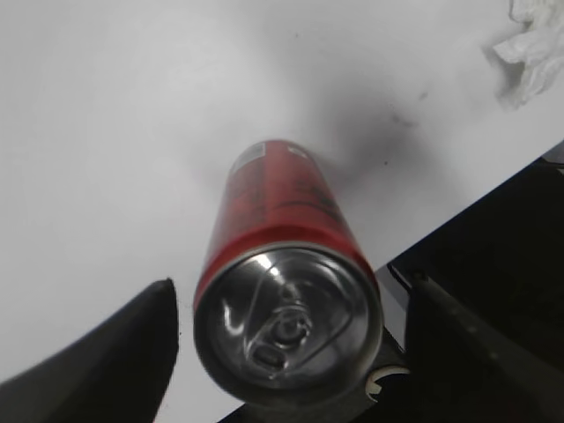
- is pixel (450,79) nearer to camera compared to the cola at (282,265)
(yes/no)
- No.
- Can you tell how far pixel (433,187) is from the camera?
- Roughly 268 mm.
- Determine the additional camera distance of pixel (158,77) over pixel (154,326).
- Roughly 132 mm.
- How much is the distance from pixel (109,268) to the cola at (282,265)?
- Roughly 183 mm.
